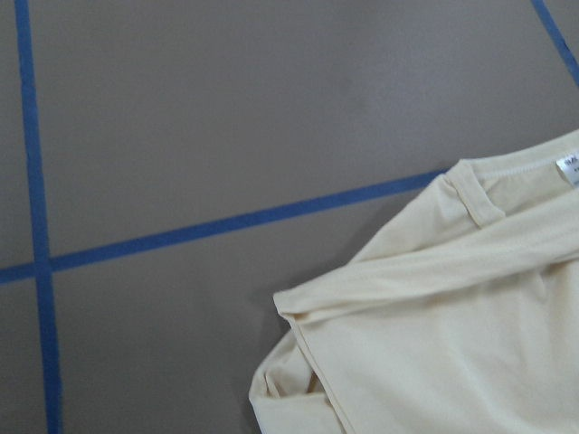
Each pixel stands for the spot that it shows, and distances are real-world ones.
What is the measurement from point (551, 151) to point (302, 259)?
0.627 feet

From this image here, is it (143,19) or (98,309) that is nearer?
(98,309)

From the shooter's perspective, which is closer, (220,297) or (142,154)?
(220,297)

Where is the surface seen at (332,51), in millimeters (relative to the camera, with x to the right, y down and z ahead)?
(32, -128, 319)

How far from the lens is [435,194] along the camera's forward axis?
0.901 feet

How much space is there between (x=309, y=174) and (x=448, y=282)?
113mm

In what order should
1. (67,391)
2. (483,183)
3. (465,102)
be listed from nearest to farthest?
(67,391) < (483,183) < (465,102)

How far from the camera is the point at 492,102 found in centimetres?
31.0

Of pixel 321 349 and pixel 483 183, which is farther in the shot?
pixel 483 183

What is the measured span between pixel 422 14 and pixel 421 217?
17.4 centimetres

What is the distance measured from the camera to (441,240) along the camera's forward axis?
0.272 meters

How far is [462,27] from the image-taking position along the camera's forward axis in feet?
1.082

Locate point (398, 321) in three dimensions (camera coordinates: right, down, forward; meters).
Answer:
(0.065, 0.061, 0.253)

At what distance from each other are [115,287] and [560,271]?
28.3 cm

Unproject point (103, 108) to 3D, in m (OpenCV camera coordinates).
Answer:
(-0.132, -0.079, 0.299)

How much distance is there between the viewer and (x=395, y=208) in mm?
284

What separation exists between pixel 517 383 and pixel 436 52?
9.36 inches

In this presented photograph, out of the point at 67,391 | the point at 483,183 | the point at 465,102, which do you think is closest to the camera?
the point at 67,391

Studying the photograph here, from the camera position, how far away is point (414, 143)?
11.75 inches

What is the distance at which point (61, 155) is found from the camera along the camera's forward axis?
11.31 inches

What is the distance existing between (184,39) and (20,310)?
21.9 cm

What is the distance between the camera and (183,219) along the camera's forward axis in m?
0.277

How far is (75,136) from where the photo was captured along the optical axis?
292mm
